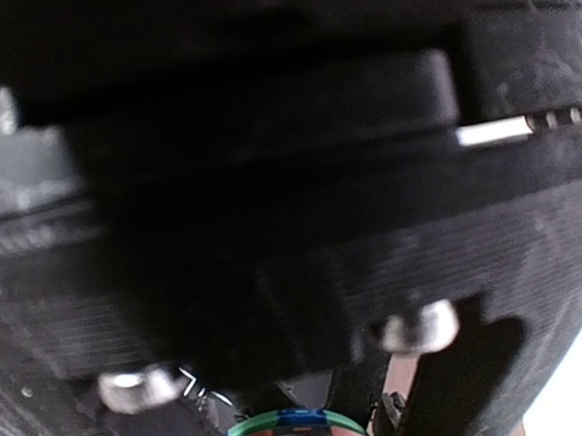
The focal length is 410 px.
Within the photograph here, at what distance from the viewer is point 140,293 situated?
0.085 ft

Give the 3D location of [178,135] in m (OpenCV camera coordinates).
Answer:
(-0.007, -0.005, 0.024)

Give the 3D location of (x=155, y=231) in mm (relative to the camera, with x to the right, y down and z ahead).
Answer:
(-8, 1, 24)

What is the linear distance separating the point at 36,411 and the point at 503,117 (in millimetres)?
47

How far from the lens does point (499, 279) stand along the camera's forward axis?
0.092 ft

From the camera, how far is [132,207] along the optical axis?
0.079 feet

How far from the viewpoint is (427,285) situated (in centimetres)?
2.8

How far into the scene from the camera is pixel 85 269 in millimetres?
25

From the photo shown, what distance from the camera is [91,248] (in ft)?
0.080

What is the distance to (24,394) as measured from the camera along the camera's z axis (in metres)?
0.030

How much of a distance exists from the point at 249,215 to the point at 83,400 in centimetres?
2.4

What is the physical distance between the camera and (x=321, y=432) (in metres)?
0.076

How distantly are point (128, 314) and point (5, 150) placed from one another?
1.4 cm

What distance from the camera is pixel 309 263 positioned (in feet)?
0.086

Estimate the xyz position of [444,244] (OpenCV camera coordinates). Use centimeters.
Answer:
(1.0, 0.2, 2.6)
